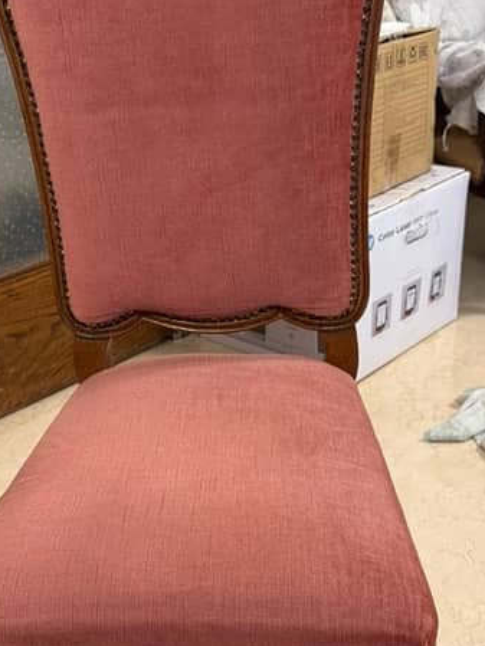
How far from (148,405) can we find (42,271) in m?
1.06

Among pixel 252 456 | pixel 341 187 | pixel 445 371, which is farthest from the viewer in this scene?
pixel 445 371

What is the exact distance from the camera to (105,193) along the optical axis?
1086mm

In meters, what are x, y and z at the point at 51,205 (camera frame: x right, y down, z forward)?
(-0.24, -0.15, 1.11)

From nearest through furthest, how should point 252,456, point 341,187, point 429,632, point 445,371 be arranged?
1. point 429,632
2. point 252,456
3. point 341,187
4. point 445,371

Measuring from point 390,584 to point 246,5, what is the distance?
26.2 inches

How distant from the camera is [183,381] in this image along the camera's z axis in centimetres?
108

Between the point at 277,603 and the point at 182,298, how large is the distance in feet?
1.64

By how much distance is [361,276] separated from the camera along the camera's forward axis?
1.13 metres

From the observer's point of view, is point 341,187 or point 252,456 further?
point 341,187

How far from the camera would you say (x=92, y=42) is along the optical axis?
1.04 meters

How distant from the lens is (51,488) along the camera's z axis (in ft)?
2.90

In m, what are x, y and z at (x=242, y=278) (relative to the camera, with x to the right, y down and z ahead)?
(0.00, -0.06, 1.13)

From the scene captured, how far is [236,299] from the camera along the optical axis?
3.75ft

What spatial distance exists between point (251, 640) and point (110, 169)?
0.60 m

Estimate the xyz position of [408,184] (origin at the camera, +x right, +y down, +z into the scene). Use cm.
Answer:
(42, -34, 222)

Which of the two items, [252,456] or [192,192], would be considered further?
[192,192]

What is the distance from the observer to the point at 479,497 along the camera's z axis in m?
1.65

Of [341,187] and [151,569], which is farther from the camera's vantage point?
[341,187]

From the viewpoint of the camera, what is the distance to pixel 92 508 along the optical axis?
0.83 m

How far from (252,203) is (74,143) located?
229mm

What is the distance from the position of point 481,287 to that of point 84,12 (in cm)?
184

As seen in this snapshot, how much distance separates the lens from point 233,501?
84 centimetres
